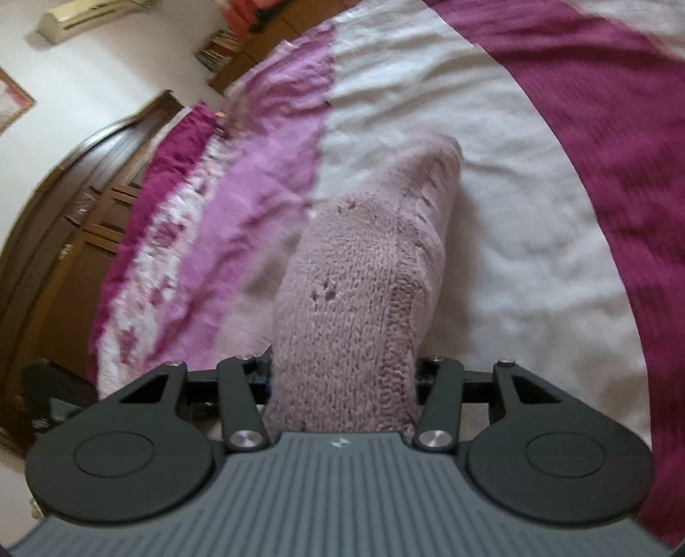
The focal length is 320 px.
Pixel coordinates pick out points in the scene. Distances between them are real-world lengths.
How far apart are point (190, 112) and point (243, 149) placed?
2.074 feet

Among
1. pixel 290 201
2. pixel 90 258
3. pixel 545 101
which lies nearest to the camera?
pixel 545 101

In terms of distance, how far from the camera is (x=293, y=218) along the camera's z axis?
1.376 feet

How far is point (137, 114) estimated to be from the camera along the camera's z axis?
56.20 inches

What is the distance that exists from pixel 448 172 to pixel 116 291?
0.908m

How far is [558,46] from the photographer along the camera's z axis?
0.220m

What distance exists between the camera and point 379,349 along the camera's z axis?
10.0 cm

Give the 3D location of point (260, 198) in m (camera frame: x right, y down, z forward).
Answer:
(-0.145, -0.124, 0.547)

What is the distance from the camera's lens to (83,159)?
110.9cm

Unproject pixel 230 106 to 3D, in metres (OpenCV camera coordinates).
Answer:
(-0.457, -0.666, 1.137)

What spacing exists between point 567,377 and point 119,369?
0.810m

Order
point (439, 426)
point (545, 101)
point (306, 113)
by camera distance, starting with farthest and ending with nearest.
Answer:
point (306, 113) > point (545, 101) > point (439, 426)

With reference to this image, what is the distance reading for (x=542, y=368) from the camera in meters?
0.136

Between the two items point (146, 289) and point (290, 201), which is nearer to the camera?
point (290, 201)

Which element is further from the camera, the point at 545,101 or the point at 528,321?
the point at 545,101

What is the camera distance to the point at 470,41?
0.361 meters

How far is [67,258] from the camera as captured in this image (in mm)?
900

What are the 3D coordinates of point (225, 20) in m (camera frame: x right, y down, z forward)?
(-0.957, -2.027, 1.900)

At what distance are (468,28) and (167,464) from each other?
23.36 inches

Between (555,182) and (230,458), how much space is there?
0.242m

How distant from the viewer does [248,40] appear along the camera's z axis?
1839 mm

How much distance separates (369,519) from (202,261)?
2.020 feet

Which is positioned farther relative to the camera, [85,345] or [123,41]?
[123,41]
